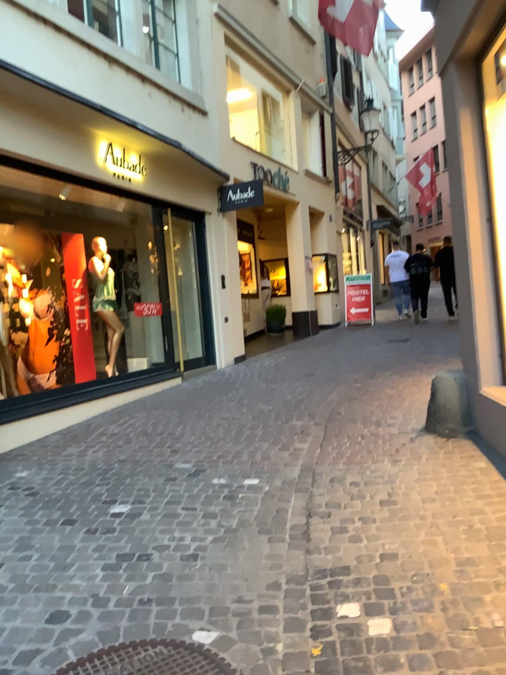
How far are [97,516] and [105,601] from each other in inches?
35.2

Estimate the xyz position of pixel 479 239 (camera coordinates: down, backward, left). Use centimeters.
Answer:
(-60, -377, -153)

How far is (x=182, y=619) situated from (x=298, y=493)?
1339mm

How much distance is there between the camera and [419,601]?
2180 millimetres

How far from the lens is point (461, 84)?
3.76 metres

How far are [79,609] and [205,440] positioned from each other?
7.94 feet

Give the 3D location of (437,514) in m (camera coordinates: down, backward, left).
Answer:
(0.96, -2.92, -0.96)

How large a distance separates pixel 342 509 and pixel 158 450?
182cm

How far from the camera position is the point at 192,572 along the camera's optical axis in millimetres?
2547

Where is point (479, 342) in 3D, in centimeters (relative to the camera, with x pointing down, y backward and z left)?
(9, -384, -155)

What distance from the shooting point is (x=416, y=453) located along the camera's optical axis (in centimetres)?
388

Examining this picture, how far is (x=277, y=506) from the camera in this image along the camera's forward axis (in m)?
3.24

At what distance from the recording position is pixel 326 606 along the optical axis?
2219 mm

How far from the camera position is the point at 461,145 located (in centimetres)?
383

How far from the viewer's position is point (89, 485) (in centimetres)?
372

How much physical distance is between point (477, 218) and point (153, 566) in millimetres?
2943

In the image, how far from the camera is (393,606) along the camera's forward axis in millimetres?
2166
